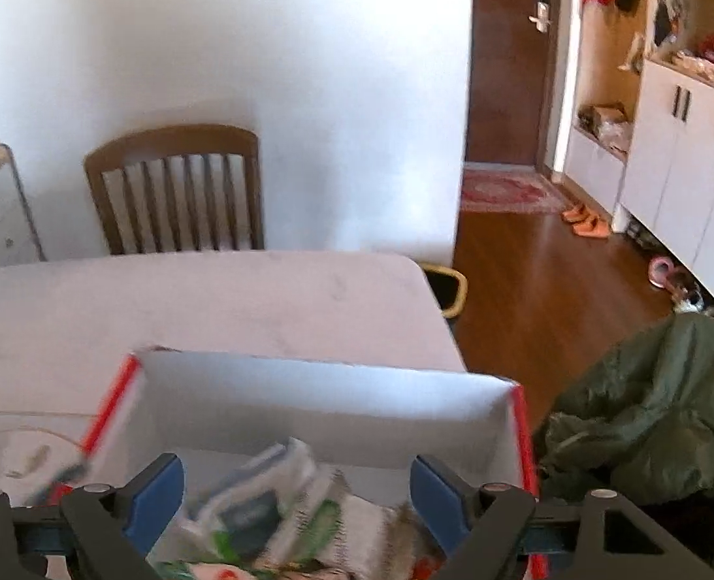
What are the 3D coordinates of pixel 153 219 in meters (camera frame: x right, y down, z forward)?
(-0.530, -0.196, 1.206)

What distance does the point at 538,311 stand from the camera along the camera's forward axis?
5.953 ft

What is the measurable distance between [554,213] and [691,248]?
88.4 cm

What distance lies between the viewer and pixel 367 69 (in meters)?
1.158

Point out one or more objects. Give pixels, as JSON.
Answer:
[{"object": "white cord", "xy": [22, 456]}]

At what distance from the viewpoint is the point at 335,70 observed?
3.786 feet

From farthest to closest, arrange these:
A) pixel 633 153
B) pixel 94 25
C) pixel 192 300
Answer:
pixel 633 153 > pixel 94 25 > pixel 192 300

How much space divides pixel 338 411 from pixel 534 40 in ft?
9.555

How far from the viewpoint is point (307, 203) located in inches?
53.32

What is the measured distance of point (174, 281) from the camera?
59.3cm

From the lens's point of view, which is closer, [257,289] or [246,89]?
[257,289]

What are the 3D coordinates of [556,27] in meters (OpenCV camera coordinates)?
(1.225, -1.584, 2.455)

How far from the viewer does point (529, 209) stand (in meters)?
2.522

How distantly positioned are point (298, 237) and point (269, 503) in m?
1.145

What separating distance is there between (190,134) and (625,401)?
41.38 inches

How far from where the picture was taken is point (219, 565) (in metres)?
0.262

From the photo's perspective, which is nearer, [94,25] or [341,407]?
[341,407]

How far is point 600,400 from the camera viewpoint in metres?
0.666
